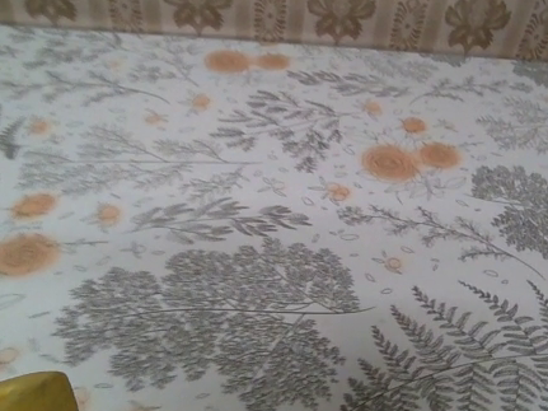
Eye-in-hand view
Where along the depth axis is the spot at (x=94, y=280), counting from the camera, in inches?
10.9 inches
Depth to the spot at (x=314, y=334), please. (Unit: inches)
10.1 inches
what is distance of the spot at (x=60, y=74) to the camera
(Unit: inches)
16.5 inches
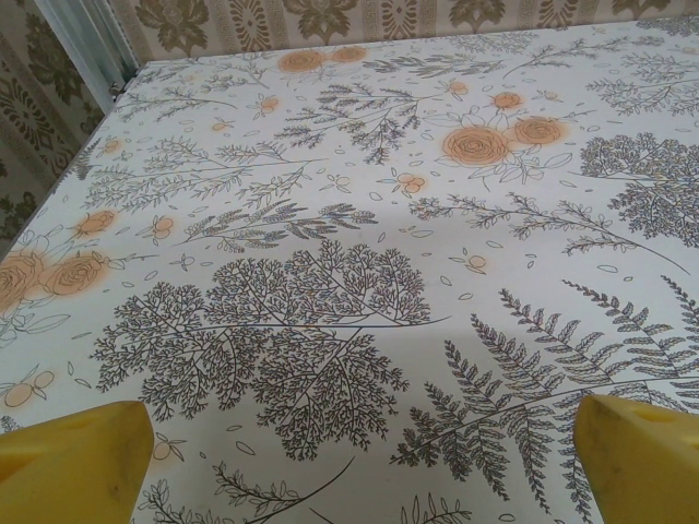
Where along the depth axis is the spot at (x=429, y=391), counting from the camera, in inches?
6.6 inches
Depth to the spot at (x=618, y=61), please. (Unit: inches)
12.2 inches
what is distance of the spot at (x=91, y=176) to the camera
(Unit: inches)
11.3 inches
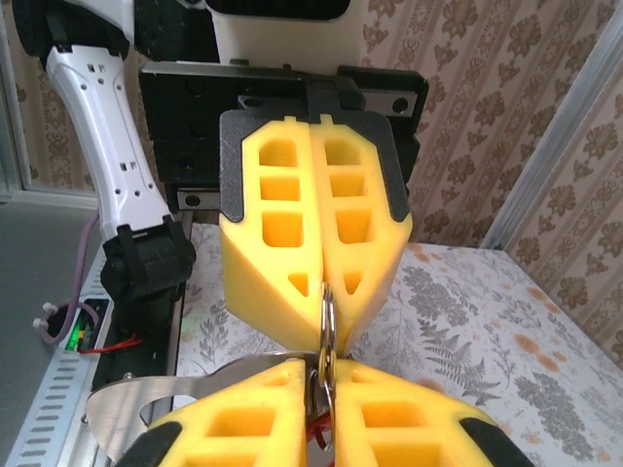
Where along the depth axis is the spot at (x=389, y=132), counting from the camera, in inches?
4.6 inches
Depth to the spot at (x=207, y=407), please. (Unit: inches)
2.7 inches
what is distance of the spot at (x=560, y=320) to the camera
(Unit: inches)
27.9 inches
